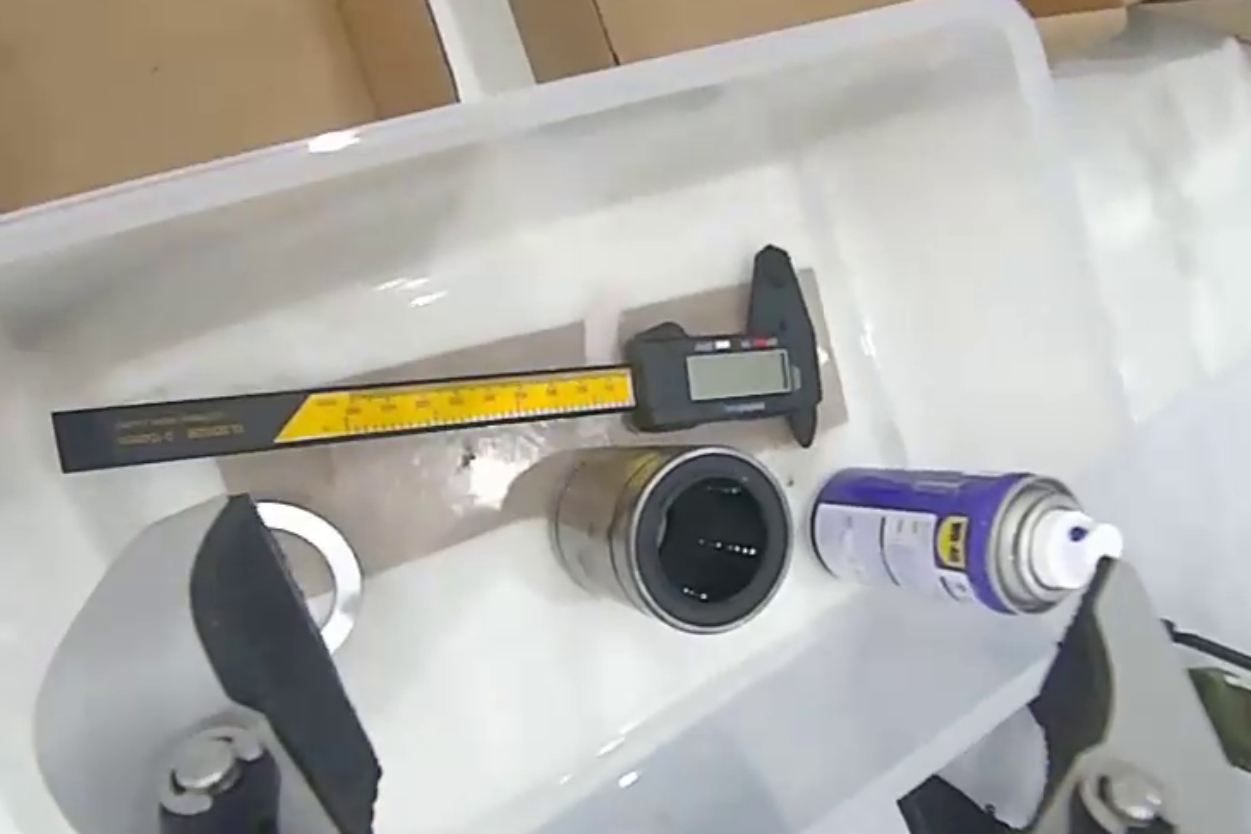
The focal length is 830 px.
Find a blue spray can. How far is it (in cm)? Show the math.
Pixel: (932, 537)
Edges: (962, 603), (966, 474)
Size in the image = √((966 − 962)² + (603 − 474)²) = 129 px
True size ≈ 4.0 cm
Depth = focal length × true size / size in the image = 830 × 4.0 / 129 = 25.7 cm
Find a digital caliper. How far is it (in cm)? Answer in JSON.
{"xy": [443, 400], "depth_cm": 24.8}
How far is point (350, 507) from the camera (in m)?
0.245
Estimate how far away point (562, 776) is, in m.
0.283
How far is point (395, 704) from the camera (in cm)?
25.6
